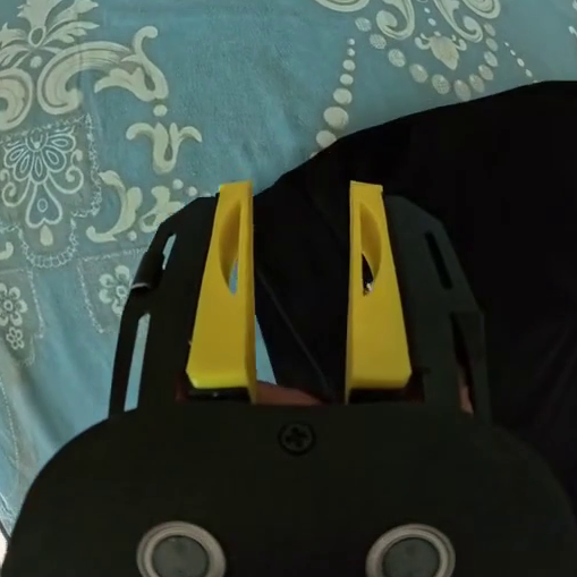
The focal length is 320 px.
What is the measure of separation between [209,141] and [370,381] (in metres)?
0.175

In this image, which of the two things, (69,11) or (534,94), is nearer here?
(69,11)

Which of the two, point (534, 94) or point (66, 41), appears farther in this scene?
point (534, 94)

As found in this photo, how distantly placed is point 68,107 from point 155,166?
8.5 cm

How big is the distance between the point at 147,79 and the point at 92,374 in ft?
0.676

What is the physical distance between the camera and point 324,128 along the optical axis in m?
0.191

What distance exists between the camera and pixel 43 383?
0.196m

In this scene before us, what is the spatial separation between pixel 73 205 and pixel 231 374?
18.4 cm

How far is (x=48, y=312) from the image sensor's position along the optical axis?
0.621 ft

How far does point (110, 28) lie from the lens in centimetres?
15.8

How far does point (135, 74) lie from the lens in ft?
0.555

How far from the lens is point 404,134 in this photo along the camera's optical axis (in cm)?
19.0

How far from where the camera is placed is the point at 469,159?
0.198 m

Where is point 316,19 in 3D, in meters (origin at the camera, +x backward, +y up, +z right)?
(-0.175, 0.192, 0.020)

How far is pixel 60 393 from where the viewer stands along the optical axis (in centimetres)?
19.9

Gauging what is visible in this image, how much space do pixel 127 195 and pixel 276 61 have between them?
136mm

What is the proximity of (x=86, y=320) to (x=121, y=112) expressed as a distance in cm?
14.1

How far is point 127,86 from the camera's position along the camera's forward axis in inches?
6.70

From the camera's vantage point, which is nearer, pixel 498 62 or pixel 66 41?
pixel 66 41

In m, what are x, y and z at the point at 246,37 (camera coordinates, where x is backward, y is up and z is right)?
(-0.173, 0.170, -0.031)

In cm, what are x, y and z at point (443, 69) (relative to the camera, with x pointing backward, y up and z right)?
(-19.2, 16.5, 12.6)
